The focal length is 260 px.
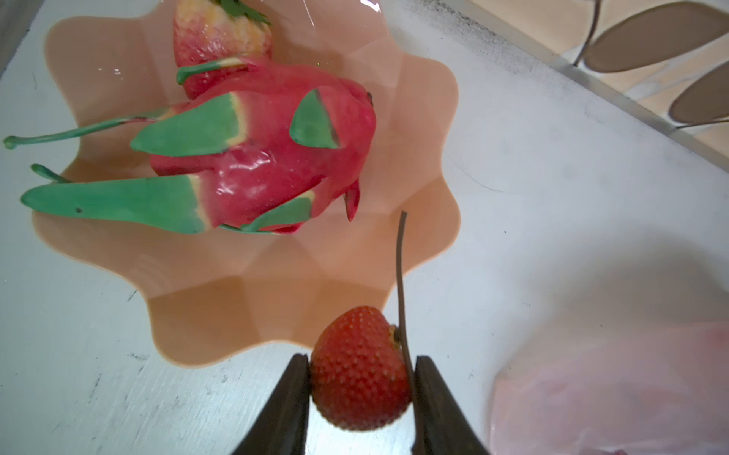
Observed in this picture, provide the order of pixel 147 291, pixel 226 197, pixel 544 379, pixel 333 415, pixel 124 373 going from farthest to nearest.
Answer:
pixel 544 379 → pixel 124 373 → pixel 147 291 → pixel 226 197 → pixel 333 415

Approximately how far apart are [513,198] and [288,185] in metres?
0.23

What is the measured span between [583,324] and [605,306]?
0.03 m

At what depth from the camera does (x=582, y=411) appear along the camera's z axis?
0.841 ft

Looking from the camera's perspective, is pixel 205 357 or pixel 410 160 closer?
pixel 205 357

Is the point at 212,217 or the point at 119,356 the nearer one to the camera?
the point at 212,217

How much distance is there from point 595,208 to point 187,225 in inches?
14.47

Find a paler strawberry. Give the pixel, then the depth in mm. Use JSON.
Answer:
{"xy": [220, 39], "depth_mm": 148}

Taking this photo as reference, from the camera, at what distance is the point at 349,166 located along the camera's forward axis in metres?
0.15

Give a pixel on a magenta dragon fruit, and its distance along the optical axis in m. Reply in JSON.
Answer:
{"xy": [256, 157], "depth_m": 0.120}

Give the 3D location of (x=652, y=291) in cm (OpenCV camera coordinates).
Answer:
(31.7, 6.6, 27.8)

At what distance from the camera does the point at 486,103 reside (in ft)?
0.84

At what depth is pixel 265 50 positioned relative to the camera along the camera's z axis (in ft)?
0.53

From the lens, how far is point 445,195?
0.18 meters

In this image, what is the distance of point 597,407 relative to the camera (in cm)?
26.0

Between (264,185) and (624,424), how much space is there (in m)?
0.41

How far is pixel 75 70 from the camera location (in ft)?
0.48

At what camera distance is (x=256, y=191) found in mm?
127

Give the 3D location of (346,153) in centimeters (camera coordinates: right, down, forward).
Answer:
(-1.0, -3.8, 14.0)
